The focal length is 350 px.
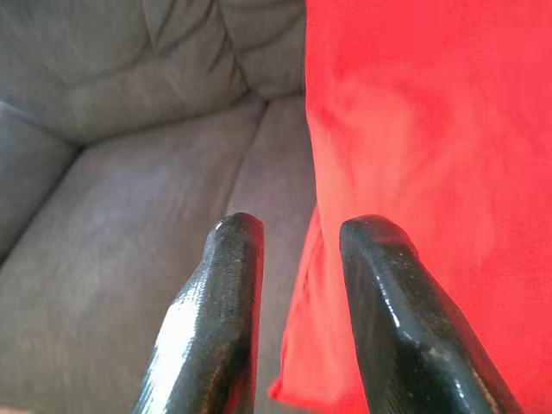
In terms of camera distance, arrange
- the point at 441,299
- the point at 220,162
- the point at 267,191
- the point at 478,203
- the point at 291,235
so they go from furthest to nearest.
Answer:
the point at 220,162 > the point at 267,191 > the point at 291,235 > the point at 478,203 > the point at 441,299

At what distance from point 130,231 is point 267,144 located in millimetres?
240

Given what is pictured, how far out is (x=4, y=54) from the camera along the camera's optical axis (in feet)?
2.137

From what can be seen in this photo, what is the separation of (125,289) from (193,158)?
22.8 centimetres

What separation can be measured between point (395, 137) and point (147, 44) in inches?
19.22

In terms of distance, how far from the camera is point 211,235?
0.086 metres

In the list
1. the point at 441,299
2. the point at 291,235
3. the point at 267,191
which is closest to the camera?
the point at 441,299

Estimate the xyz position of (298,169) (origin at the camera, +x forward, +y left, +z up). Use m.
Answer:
(0.458, -0.026, 0.050)

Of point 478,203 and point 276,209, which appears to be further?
point 276,209

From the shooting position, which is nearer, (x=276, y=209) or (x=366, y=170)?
(x=366, y=170)

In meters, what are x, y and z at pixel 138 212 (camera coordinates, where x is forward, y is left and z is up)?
(0.530, 0.215, -0.007)

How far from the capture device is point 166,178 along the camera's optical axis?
55.9 cm

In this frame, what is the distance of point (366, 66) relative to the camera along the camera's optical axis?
317 mm

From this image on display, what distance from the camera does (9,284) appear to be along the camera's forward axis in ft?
1.876

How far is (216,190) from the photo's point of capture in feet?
1.676

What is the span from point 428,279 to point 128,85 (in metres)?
0.679

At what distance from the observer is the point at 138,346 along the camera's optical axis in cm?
42.1

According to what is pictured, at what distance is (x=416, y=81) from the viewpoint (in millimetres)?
282

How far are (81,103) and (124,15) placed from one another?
231 mm

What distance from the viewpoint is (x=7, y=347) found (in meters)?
0.497

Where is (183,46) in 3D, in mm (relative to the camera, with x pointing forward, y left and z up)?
(566, 157, 265)

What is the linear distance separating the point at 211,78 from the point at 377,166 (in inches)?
16.59

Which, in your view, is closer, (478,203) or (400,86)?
(478,203)
